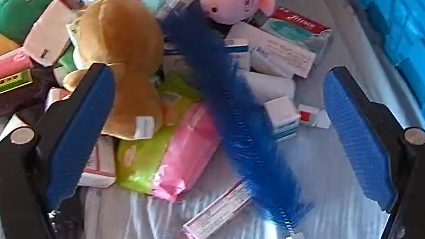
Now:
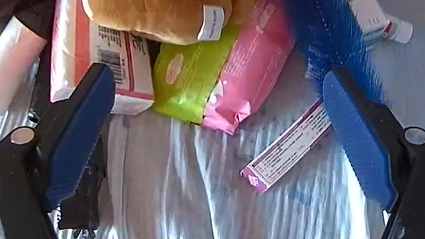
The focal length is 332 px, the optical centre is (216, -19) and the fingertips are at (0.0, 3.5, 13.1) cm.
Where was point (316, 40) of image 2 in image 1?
[233, 135]
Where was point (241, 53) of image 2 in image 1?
[176, 145]
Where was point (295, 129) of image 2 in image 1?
[221, 200]
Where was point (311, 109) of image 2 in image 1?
[235, 185]
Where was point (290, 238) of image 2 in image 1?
out of view
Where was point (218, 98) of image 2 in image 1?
[161, 177]
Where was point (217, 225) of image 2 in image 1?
out of view
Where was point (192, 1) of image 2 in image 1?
[128, 114]
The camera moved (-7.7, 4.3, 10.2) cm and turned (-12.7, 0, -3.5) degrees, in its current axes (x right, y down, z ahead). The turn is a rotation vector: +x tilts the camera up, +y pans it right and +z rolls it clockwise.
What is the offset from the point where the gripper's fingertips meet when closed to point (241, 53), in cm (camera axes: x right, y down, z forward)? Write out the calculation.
In image 1: (176, 145)
Lens distortion: too large to triangulate
Depth by eye ≈ 28.2 cm
Right of the camera = (x - centre x) · depth / focal length = (241 - 216) · 28.2 / 332 = 2.1 cm
Down from the camera = (y - centre y) · depth / focal length = (53 - (-19)) · 28.2 / 332 = 6.1 cm
Offset = (right, down, depth) - fingertips = (2.1, 6.1, 28.2) - (0.0, 3.5, 13.1) = (2.1, 2.6, 15.1) cm
Is that point where the fingertips would close? no
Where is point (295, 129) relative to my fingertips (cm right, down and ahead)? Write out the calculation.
In image 1: (221, 200)
Lens distortion: too large to triangulate
Depth by eye ≈ 26.5 cm
Right of the camera ≈ 7.0 cm
Down from the camera ≈ 13.0 cm
Offset = (right, down, depth) - fingertips = (7.0, 13.0, 26.5) - (0.0, 3.5, 13.1) = (7.0, 9.5, 13.4) cm
Is that point where the fingertips would close? no
